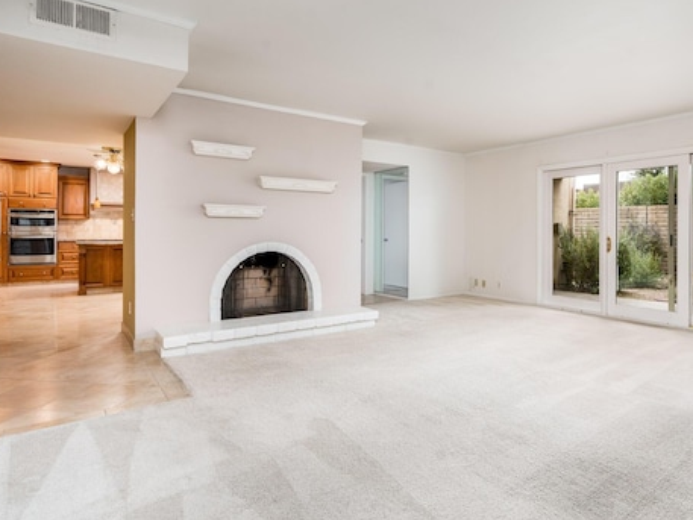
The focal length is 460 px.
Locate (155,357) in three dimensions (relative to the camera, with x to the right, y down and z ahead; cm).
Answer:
(-169, 87, 413)

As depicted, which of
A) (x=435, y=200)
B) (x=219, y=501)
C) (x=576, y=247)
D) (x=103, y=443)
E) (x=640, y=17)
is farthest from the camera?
(x=435, y=200)

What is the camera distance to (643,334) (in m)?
4.85

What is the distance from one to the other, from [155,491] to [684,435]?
268 centimetres

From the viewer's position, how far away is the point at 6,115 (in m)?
4.28

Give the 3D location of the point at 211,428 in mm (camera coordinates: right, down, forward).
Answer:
(-747, 938, 2567)

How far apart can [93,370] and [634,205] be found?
6202mm

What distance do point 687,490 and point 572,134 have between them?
5.41 m

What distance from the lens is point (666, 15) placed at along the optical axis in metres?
2.90

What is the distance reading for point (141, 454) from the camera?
7.45 ft

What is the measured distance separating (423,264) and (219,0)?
5.26 meters

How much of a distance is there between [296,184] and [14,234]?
7.48m

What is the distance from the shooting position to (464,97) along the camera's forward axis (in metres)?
4.73

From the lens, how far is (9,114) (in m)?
4.22

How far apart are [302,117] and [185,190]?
162 cm

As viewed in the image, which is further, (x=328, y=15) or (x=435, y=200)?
(x=435, y=200)

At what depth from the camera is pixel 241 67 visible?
3.98m

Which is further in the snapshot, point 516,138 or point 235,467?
point 516,138

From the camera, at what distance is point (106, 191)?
1015 cm

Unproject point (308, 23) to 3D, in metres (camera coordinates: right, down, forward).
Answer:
(-0.25, -1.62, 3.17)

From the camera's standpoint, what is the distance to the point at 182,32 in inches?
126

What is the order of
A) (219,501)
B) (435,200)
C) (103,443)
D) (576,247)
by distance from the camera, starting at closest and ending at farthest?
(219,501)
(103,443)
(576,247)
(435,200)

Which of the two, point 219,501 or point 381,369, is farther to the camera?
point 381,369
